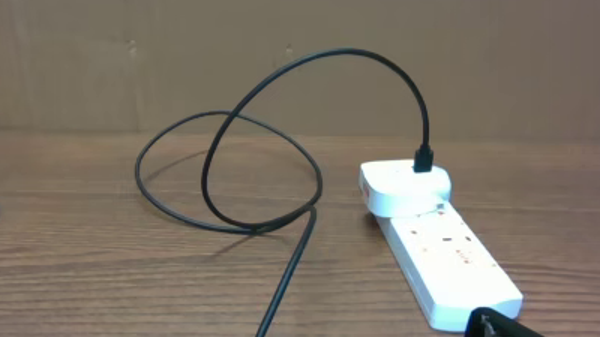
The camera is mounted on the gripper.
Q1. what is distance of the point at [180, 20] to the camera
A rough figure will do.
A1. 57 centimetres

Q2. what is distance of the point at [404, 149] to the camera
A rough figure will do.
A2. 61 centimetres

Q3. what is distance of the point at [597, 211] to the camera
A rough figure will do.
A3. 50 centimetres

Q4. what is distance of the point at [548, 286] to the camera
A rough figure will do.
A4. 40 centimetres

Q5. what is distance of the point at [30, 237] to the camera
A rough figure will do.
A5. 41 centimetres

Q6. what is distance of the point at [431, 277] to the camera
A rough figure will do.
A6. 36 centimetres

